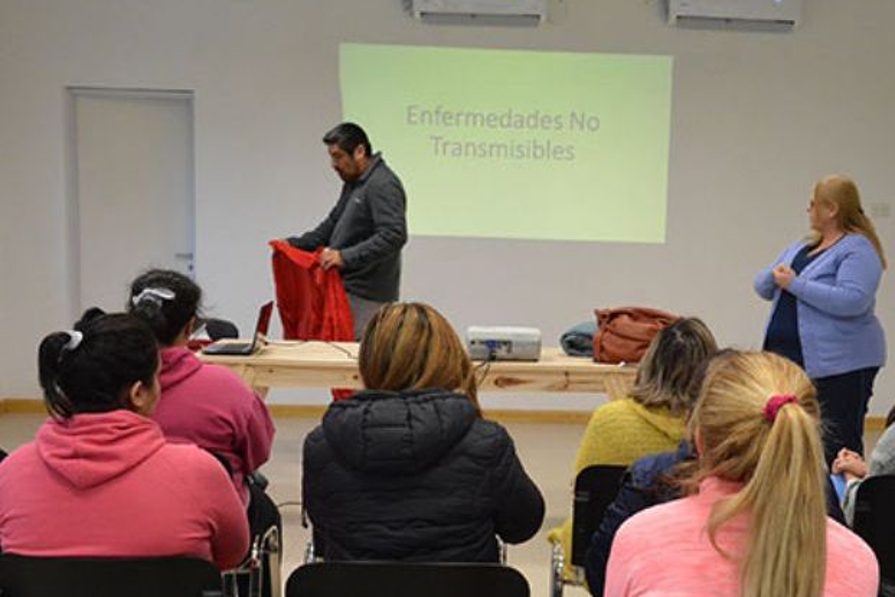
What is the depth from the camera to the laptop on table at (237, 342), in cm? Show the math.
Edge pixels: (202, 348), (269, 327)
Physical size across the view ≈ 28.6 cm
Size in the image = √((269 − 202)² + (348 − 327)²) = 70 px
Focal length ≈ 1090 px
Depth = focal length × physical size / size in the image = 1090 × 28.6 / 70 = 445.3 cm
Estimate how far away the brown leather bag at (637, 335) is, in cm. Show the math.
Edge pixels: (595, 315), (678, 316)
Physical size across the view ≈ 33.7 cm
Size in the image = √((678 − 595)² + (316 − 315)²) = 83 px
Depth = focal length × physical size / size in the image = 1090 × 33.7 / 83 = 442.6 cm
